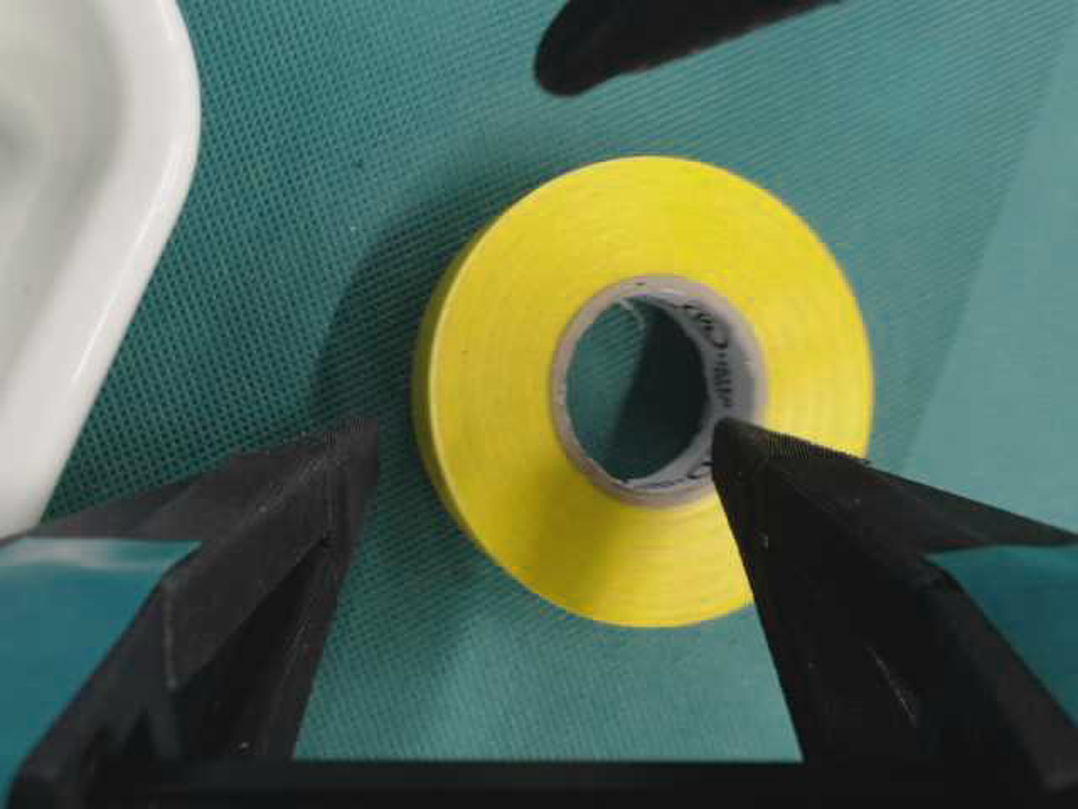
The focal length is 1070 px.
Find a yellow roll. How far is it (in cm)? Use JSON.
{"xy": [676, 235], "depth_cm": 15.3}
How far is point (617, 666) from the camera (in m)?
0.185
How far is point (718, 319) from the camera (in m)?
0.157
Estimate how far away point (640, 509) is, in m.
0.154
